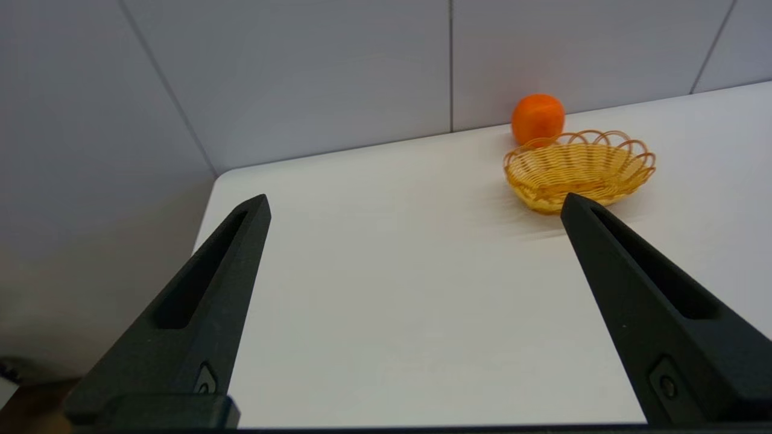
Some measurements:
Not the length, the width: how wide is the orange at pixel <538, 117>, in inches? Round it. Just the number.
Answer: 3
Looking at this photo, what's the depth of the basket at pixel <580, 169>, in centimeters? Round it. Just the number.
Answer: 52
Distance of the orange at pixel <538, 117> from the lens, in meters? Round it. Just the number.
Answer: 0.54
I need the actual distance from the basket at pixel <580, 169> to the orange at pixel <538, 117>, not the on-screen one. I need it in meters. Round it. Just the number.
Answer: 0.09
